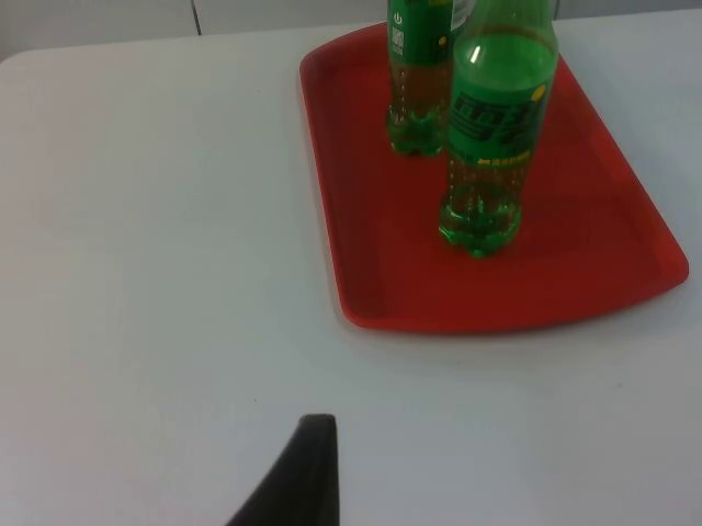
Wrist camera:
the surface at (25, 332) depth (from camera) (mm)	479
farthest of the surface at (602, 491) and the surface at (620, 317)	surface at (620, 317)
the surface at (46, 510) camera distance (mm)	398
larger camera distance the surface at (13, 471) or the surface at (415, 67)	surface at (415, 67)
camera-to-surface at (385, 210) distance (mm)	547
